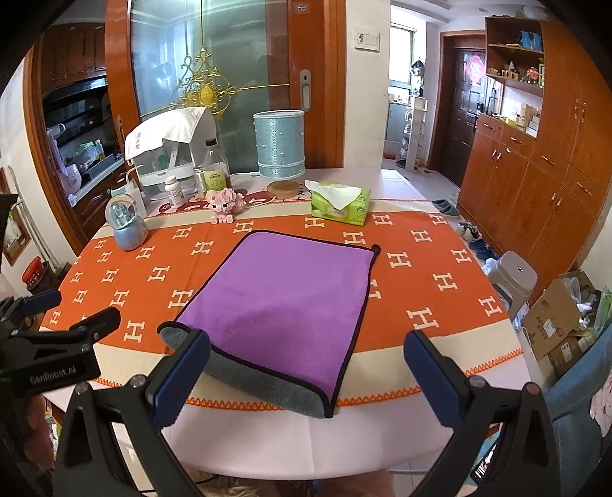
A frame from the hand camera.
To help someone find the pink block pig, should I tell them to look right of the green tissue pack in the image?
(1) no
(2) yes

1

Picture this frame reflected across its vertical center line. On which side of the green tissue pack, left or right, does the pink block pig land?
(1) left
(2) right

2

